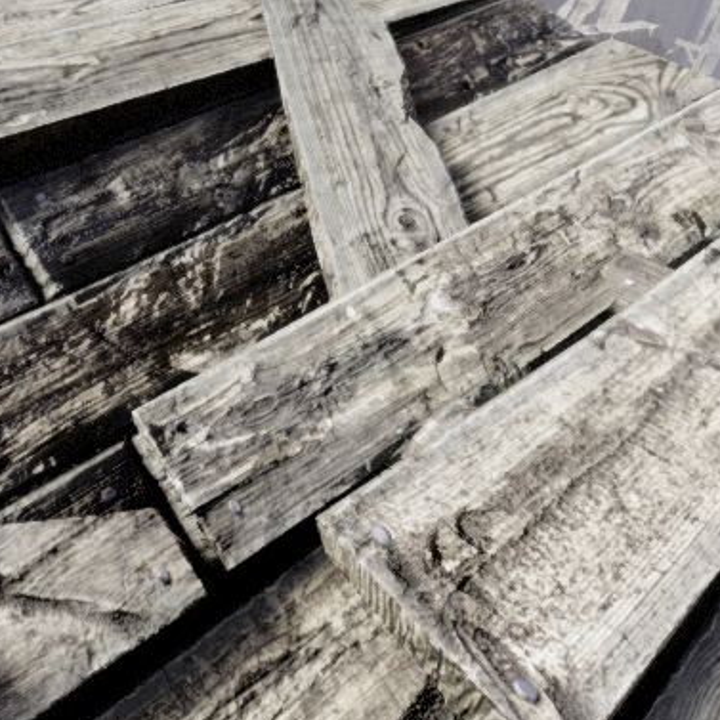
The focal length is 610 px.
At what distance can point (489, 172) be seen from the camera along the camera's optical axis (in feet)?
8.58

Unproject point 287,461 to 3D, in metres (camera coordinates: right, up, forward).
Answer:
(-0.21, -0.28, 1.74)

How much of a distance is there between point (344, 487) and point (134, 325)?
938mm

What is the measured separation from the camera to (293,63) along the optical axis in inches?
104

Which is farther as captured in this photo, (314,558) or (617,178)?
(617,178)

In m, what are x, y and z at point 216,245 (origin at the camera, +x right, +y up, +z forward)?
(-0.54, 0.44, 2.29)

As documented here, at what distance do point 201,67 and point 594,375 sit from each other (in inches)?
81.9

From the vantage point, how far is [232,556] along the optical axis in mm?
1611

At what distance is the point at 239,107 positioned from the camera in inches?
105

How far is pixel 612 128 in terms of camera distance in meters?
2.83

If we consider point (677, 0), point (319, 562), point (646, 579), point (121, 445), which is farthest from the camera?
point (677, 0)

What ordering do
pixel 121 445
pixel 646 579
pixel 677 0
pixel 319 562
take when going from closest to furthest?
1. pixel 646 579
2. pixel 319 562
3. pixel 121 445
4. pixel 677 0

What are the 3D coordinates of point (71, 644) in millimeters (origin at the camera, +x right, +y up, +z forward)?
(-677, -663, 1453)

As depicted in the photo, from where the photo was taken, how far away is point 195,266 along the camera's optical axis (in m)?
2.23

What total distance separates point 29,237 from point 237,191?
30.9 inches

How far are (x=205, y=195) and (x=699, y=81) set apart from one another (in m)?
2.55

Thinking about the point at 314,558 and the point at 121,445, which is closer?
the point at 314,558

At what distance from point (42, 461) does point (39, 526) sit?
31 cm

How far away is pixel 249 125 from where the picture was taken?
8.57 feet

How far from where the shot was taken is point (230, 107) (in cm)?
265

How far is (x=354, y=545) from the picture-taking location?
1.16 meters

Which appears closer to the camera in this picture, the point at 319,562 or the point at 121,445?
the point at 319,562

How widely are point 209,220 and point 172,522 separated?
1149 millimetres
